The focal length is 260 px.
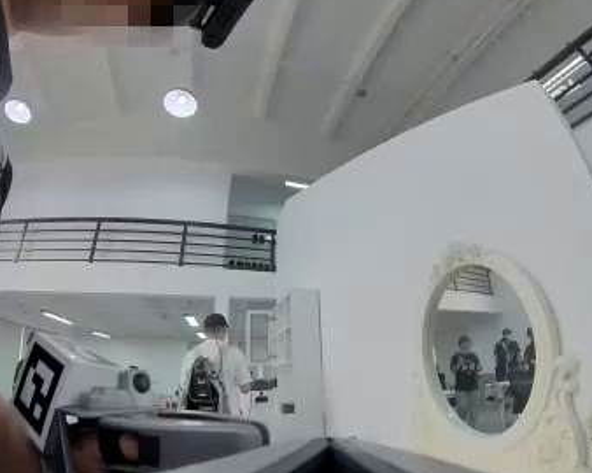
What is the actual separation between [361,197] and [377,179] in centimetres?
20.1

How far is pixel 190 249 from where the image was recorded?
13.928ft

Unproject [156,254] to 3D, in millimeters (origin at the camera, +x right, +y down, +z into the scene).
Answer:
(-2181, 206, 4077)

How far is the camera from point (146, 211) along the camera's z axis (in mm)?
4516

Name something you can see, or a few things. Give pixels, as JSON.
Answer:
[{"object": "mirror", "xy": [491, 347]}]

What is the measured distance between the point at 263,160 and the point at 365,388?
15.561 ft

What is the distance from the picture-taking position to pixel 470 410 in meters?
0.634

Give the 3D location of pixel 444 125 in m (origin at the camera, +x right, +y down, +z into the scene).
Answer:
(0.626, -0.528, 1.078)

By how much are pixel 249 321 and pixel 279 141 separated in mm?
3856

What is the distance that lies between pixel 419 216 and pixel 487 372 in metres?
0.737

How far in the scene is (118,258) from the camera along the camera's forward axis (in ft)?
12.925

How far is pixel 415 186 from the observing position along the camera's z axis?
120.8 centimetres

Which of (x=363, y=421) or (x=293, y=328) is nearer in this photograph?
(x=363, y=421)

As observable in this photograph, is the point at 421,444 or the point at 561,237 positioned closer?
the point at 561,237

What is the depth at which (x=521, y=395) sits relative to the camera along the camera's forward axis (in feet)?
1.602

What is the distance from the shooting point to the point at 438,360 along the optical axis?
2.785 ft

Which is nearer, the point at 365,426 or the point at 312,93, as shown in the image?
the point at 365,426

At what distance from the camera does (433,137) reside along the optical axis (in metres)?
1.143
